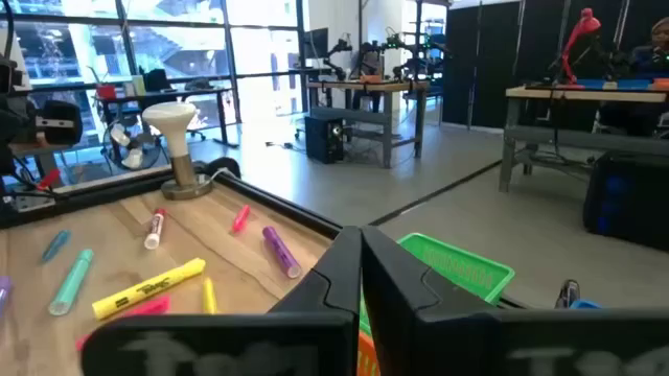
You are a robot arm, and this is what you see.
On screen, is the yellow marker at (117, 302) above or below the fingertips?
In the picture, the yellow marker at (117, 302) is below the fingertips.

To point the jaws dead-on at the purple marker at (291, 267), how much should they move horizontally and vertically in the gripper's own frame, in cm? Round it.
Approximately 6 cm left and 18 cm down.

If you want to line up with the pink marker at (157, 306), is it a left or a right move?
Left, I think.

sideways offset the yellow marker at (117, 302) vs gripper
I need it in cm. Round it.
Just about 24 cm left.

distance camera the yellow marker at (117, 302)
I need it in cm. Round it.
That's 35 cm.

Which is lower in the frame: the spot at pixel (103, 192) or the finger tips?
The finger tips are lower in the frame.

